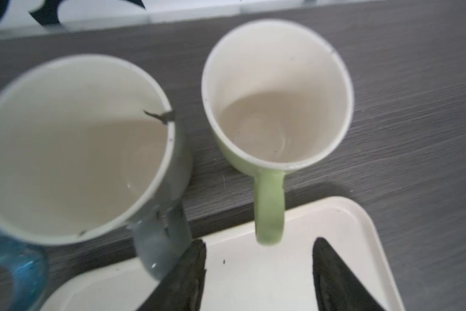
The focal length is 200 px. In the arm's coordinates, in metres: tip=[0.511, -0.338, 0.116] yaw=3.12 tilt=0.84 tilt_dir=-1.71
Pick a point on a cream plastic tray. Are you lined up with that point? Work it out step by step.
Cream plastic tray: pixel (259, 282)
Where the gripper would land if it went straight down: (242, 236)
Offset right in the image ~ 0.015 m
Offset up in the image ~ -0.033 m
Image right, in the arm's axes = (cos(yaw), sin(yaw)) = (cos(3.12), sin(3.12)) = (-1.000, 0.022)
Image up, in the arm's axes = (-sin(yaw), cos(yaw)) = (-0.022, -1.000)
Move = offset right * image right + offset up * image up = 0.015 * (-1.000, 0.022) + (-0.033) * (-0.022, -1.000) = (-0.014, 0.033) m
Goal = tip + move = (0.511, -0.338) + (-0.014, 0.033) = (0.497, -0.305) m
Length of the move = sqrt((-0.014)**2 + 0.033**2) = 0.036 m
Lined up (within 0.02 m)? 0.036 >= 0.02, so no
